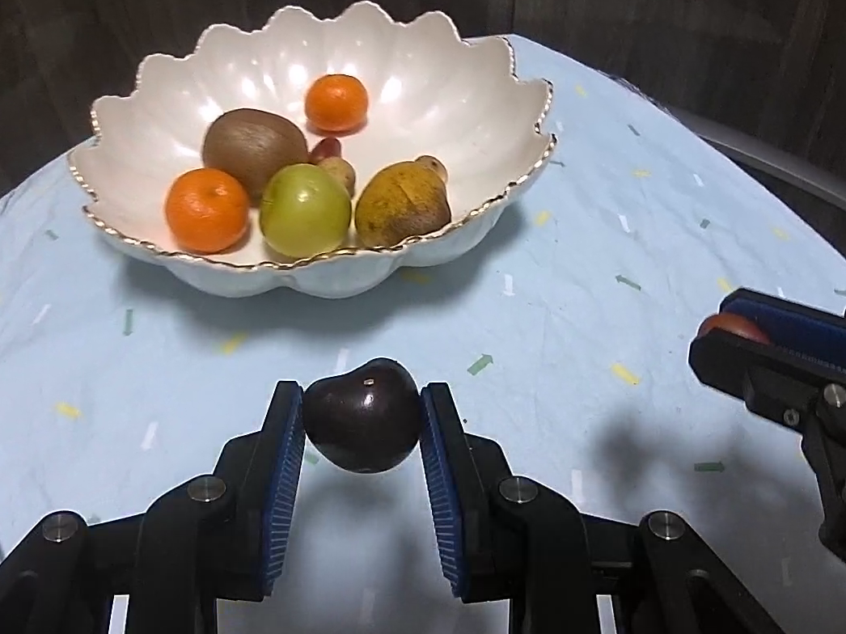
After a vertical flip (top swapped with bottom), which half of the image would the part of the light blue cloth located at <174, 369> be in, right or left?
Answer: left
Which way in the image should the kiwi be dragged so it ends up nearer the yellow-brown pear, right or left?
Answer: right
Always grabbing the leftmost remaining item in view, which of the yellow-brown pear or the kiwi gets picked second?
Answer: the yellow-brown pear
